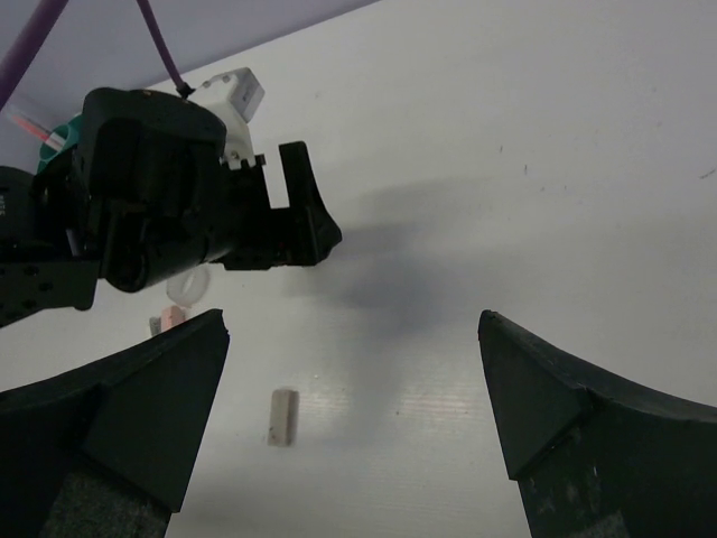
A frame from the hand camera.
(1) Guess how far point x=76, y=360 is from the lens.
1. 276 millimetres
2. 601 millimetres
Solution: 2
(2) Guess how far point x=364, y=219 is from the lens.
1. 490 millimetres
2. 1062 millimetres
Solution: 1
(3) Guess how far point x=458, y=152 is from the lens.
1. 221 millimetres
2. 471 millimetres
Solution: 2
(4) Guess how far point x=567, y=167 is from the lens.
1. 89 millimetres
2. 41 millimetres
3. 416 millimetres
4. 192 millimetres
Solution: 3
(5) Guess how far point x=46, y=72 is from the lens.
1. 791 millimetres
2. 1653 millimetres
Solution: 1
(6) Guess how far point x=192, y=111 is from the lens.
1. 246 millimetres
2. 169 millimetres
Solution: 1
